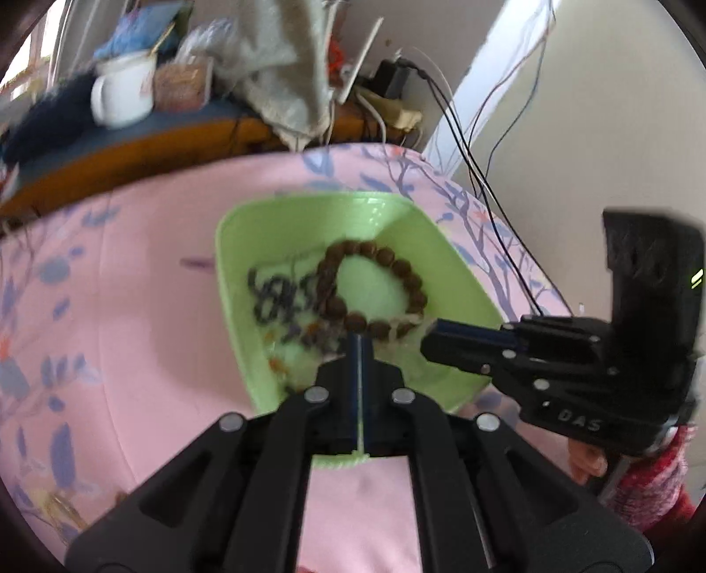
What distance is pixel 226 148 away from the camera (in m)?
0.277

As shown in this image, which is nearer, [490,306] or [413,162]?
[490,306]

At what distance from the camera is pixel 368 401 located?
7.8 centimetres

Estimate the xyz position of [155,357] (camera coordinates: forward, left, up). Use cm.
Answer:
(13.6, 13.2, -5.1)

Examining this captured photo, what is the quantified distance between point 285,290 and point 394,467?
0.145 m

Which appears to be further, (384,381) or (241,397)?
(241,397)

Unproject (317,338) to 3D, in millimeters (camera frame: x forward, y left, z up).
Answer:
(173, 27, -39)

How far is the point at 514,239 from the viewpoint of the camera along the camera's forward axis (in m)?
0.377

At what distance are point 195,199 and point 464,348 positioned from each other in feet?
0.862

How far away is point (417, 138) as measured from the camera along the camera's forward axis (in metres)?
0.420

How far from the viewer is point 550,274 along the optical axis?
417 mm

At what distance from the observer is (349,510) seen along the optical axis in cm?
12.0

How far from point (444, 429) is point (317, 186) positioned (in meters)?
0.283

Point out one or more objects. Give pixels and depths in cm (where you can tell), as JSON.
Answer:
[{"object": "dark chain", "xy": [278, 298]}, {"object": "green tray", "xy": [274, 221], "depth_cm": 18.5}, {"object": "brown bead bracelet", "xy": [375, 287]}]

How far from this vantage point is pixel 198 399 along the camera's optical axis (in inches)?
5.23

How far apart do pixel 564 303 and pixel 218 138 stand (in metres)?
0.539

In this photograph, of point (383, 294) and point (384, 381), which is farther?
point (383, 294)

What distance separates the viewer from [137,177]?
226mm
